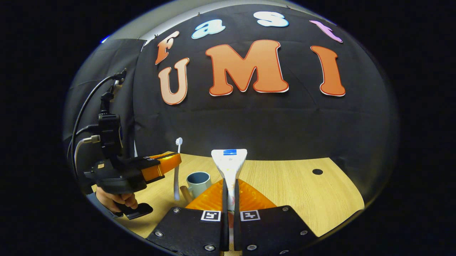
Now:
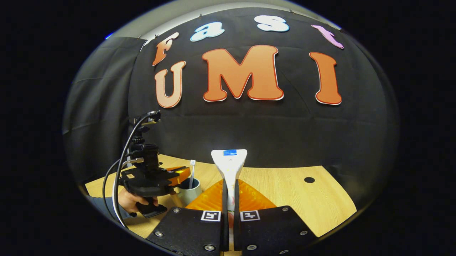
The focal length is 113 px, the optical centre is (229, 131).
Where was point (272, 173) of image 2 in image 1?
[280, 165]
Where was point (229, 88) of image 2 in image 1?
[234, 82]
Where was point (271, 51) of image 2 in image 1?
[273, 45]
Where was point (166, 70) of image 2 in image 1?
[169, 68]
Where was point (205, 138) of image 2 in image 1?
[212, 133]
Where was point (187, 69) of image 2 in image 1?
[191, 65]
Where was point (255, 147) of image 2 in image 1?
[263, 140]
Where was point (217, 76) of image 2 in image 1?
[221, 71]
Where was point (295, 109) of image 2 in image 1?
[301, 101]
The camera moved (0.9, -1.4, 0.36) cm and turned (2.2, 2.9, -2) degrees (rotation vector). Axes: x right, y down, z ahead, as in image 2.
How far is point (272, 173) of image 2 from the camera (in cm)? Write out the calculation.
Same point in image 1: (280, 165)
Lens distortion: too large to triangulate
Depth: about 45.8 cm
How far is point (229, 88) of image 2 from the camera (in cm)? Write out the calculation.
Same point in image 1: (234, 82)
Lens distortion: too large to triangulate
Depth: about 46.0 cm
